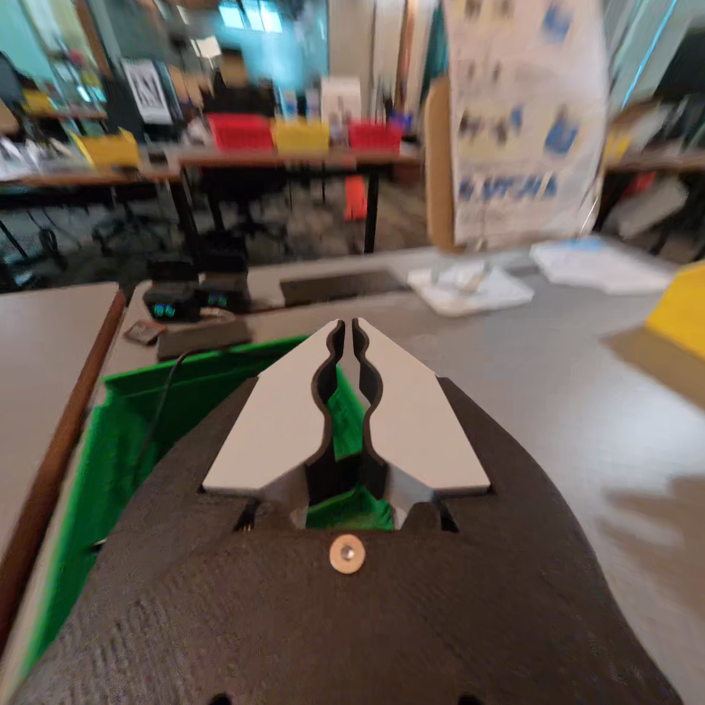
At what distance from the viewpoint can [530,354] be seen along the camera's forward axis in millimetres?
476

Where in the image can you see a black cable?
(162, 398)

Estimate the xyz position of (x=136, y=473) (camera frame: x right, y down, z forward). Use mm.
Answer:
(-199, 111, 272)

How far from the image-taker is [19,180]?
45.68 inches

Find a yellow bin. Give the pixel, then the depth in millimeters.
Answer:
(683, 324), 495 millimeters

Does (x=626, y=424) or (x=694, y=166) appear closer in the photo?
(x=626, y=424)

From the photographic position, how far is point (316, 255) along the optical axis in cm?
239.0

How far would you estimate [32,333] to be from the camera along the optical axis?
1.504 feet

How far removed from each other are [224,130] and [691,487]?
1.832 m

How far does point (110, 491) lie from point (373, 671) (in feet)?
0.917

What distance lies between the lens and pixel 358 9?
15.970 ft

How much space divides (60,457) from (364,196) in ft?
10.558

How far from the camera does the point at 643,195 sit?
259.7 cm

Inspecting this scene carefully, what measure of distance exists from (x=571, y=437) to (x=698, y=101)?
5.358m

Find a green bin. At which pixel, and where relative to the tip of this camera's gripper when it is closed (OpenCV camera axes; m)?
(126, 427), offset (-0.214, 0.085, 0.127)

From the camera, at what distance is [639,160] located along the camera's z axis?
2.158 meters

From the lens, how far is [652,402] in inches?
16.11

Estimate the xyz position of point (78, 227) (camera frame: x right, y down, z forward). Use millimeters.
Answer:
(-2362, -1078, 2549)

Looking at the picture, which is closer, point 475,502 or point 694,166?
point 475,502

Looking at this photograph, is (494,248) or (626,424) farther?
(494,248)
